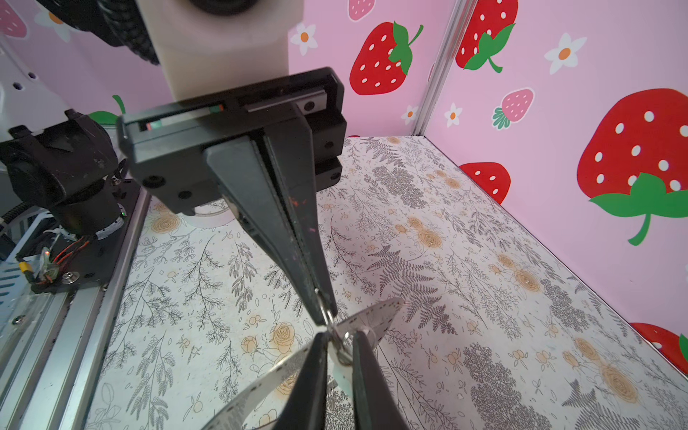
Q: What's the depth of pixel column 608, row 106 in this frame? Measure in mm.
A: 413 millimeters.
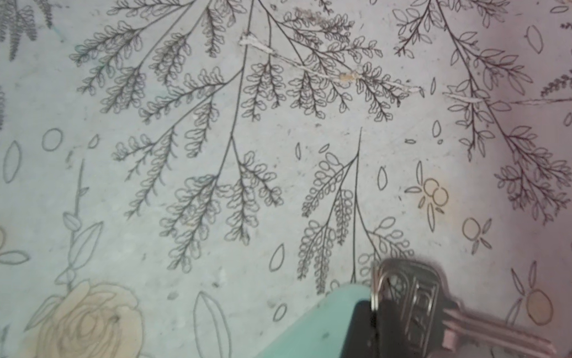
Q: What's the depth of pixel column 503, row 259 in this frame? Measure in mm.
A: 105 millimeters.
